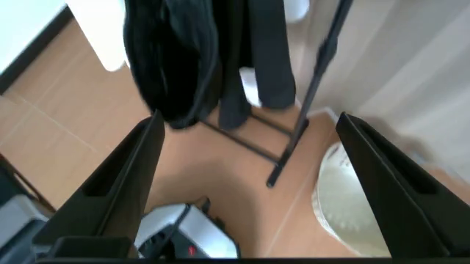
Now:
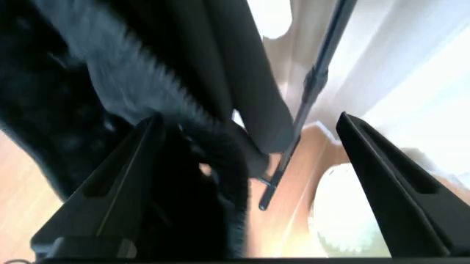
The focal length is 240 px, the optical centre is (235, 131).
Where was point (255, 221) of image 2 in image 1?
[261, 198]
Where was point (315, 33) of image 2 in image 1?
[327, 20]
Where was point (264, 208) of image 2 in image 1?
[271, 186]
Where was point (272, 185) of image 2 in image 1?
[280, 165]
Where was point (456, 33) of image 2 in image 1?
[452, 20]
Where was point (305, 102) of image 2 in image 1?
[316, 74]
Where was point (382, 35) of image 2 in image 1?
[388, 23]
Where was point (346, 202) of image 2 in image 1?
[348, 184]
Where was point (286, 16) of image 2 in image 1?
[303, 2]
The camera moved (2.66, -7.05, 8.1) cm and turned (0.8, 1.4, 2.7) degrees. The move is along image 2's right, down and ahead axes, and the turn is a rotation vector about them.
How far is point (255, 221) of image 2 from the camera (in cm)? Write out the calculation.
In image 1: (261, 198)
Lens distortion: small
With the camera's turn undone = (261, 198) rotated by (-0.8, -1.4, -2.7) degrees = (258, 200)
Disparity in y = 200 - 221 = -21 px
Pixels from centre = 200 - 131 = 69 px
Depth = (focal length * move down - pixels from centre * move ahead) / disparity = (240 * (-7.05) - 69 * 8.1) / (-21) = (-1692 - 558.9) / (-21) = -2250.9 / (-21) = 107.2 cm
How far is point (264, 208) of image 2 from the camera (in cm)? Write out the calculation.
In image 1: (271, 186)
Lens distortion: small
With the camera's turn undone = (271, 186) rotated by (-0.8, -1.4, -2.7) degrees = (268, 188)
Disparity in y = 188 - 208 = -20 px
Pixels from centre = 188 - 131 = 57 px
Depth = (focal length * move down - pixels from centre * move ahead) / disparity = (240 * (-7.05) - 57 * 8.1) / (-20) = (-1692 - 461.7) / (-20) = -2153.7 / (-20) = 107.7 cm
